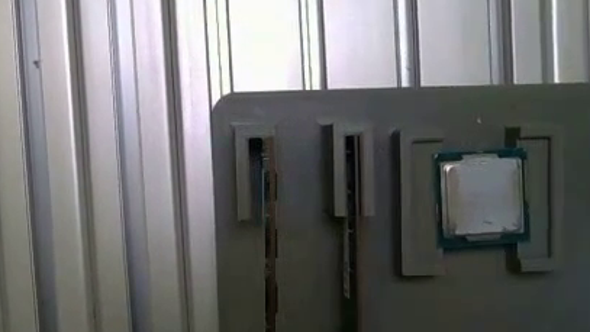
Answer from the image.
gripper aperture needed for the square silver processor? 3.2 cm
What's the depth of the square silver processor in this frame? 22.0 cm
